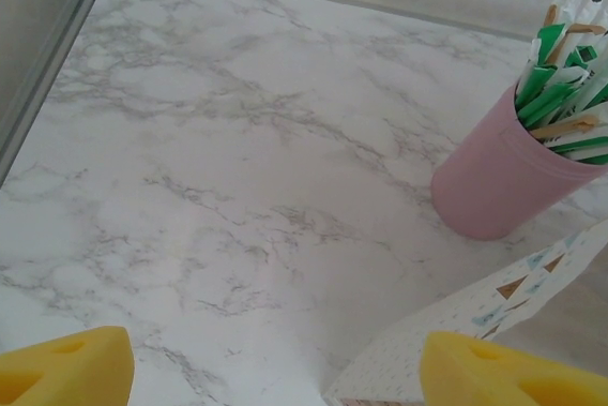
Which side of the image centre is crowded by the pink cup, right or left? Answer in JSON. Answer: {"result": "right"}
To back off from the pink cup, should the gripper head left or right in the camera's view? Answer in JSON. Answer: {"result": "left"}
